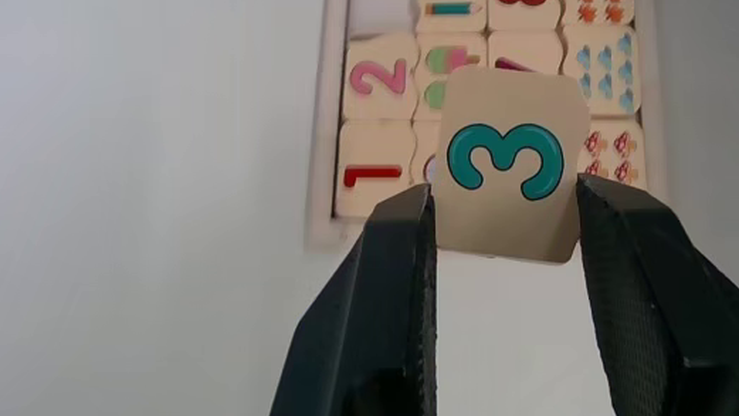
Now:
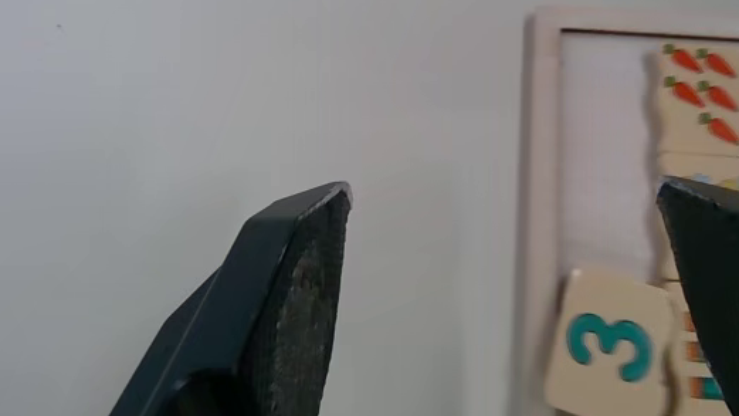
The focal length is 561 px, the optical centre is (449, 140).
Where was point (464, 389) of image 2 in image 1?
[293, 24]
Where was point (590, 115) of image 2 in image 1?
out of view
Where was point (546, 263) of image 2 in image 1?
out of view
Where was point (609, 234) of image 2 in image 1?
out of view
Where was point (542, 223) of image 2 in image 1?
out of view
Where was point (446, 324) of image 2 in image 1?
out of view
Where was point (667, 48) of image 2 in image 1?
out of view
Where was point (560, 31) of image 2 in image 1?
out of view
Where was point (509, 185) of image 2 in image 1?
out of view
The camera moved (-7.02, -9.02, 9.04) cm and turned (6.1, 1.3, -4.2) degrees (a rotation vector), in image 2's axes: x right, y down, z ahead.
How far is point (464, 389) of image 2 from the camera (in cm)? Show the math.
Same point in image 1: (293, 24)
Lens distortion: small
Corrected for the turn = (293, 24) rotated by (-6.1, -1.3, 4.2) degrees = (289, 73)
Disparity in y = 73 - 389 = -316 px
Pixels from centre = 73 - 140 = -67 px
Depth = (focal length * move down - pixels from centre * move ahead) / disparity = (561 * (-9.02) - (-67) * 9.04) / (-316) = (-5060.22 - (-605.68)) / (-316) = -4454.54 / (-316) = 14.1 cm
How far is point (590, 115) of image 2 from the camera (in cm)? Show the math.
Same point in image 1: out of view, so can't triangulate
Depth: about 16.6 cm
